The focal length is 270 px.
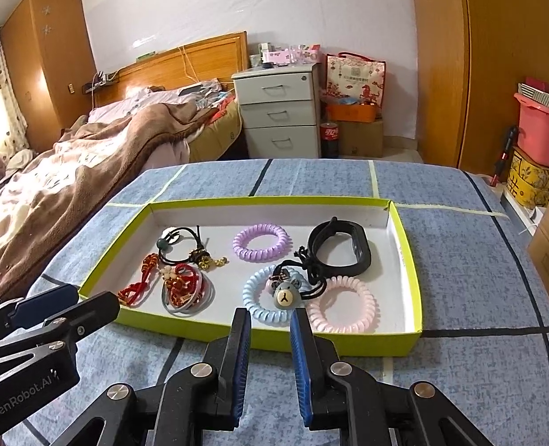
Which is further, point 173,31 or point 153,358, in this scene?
point 173,31

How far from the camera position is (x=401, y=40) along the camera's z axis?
49.16 inches

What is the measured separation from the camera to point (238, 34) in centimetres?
139.8

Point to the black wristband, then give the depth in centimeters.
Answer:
(341,245), 25.3 centimeters

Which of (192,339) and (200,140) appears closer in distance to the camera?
(192,339)

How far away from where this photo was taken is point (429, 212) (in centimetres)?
27.7

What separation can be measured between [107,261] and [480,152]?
115.1 centimetres

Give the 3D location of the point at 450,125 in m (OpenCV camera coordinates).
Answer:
(0.707, -0.409, 0.889)

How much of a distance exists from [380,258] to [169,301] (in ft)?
0.630

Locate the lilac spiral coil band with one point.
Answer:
(260,241)

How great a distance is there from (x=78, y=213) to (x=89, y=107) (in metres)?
1.947

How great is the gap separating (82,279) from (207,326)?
0.204 metres

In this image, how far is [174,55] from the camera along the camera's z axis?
1.551 m

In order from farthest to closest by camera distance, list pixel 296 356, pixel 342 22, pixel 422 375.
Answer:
pixel 342 22 > pixel 422 375 > pixel 296 356

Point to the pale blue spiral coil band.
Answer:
(265, 299)

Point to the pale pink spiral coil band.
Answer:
[343,306]

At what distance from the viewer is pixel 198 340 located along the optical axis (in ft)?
0.606

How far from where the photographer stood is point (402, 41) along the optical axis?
1.251 metres

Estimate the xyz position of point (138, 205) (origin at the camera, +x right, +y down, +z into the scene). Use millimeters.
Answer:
(-205, -29, 379)

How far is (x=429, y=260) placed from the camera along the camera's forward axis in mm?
223

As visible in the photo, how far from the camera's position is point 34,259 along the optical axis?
41.9 cm
